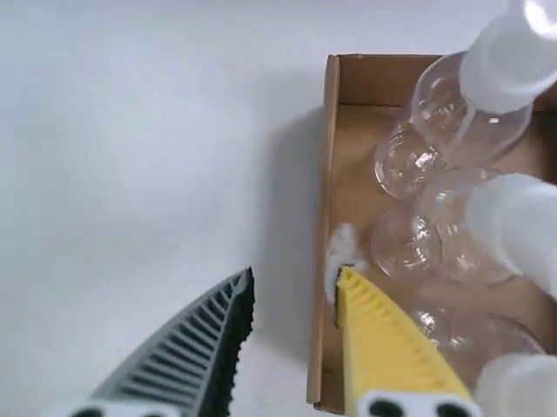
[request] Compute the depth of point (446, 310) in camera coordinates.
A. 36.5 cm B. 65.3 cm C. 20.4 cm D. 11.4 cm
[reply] C
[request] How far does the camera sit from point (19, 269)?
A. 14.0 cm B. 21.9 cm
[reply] B
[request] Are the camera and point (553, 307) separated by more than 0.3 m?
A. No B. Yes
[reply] A
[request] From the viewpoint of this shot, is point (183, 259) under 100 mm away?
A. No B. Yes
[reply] A
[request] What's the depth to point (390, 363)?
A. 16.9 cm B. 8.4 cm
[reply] B
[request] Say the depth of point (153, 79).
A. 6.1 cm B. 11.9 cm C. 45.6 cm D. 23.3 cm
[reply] D
